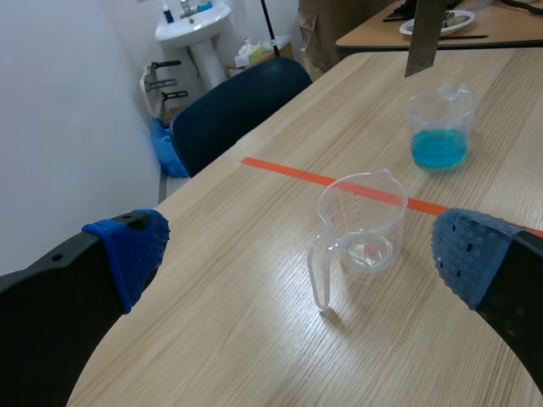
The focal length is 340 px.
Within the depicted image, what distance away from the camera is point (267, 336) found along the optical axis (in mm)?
362

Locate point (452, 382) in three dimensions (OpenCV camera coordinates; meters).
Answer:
(0.152, 0.148, 0.281)

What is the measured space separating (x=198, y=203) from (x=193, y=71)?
2372 mm

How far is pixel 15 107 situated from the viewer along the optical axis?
3.089 feet

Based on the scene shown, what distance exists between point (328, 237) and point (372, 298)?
87 millimetres

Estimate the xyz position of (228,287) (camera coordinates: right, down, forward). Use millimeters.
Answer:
(-58, 99, 427)

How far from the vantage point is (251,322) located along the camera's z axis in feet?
1.243

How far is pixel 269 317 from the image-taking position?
14.90 inches

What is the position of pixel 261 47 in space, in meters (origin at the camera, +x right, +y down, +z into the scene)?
(-0.084, -1.126, 2.285)

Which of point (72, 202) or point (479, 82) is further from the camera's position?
point (72, 202)

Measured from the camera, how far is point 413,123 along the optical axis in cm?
45.9

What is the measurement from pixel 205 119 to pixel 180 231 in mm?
329

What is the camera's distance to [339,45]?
100.4cm

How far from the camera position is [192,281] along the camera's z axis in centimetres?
45.1

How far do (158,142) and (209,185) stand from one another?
5.401 feet

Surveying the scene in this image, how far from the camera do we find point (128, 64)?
2.363 m

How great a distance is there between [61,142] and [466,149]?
1.178m

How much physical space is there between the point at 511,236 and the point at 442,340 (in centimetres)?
27.6

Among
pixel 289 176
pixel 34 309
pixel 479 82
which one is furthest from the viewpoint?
pixel 479 82

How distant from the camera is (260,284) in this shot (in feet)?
1.368

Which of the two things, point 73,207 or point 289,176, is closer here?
point 289,176

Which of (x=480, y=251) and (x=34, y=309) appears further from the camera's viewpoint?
(x=480, y=251)

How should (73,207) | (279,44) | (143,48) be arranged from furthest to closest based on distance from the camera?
(143,48)
(279,44)
(73,207)
